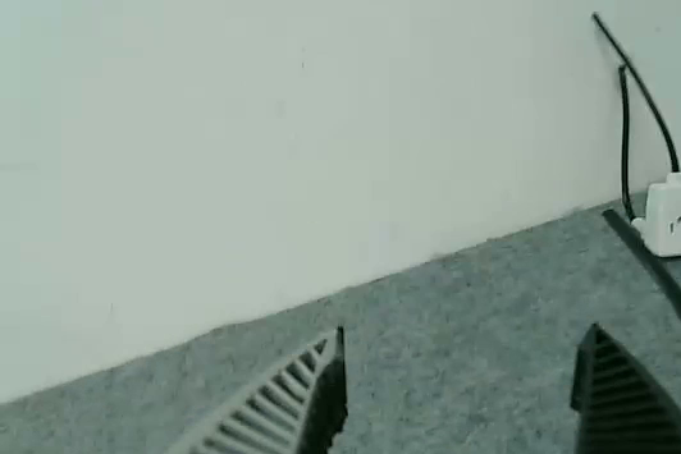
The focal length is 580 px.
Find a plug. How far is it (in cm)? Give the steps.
Pixel: (670, 228)
Opposite edges: (666, 179), (666, 256)
Size in the image = 256 − 179 = 77 px
True size ≈ 5.3 cm
Distance = focal length × true size / size in the image = 580 × 5.3 / 77 = 39.9 cm
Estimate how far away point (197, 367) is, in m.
0.440
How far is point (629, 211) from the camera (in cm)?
46.3
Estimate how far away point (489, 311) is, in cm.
40.9
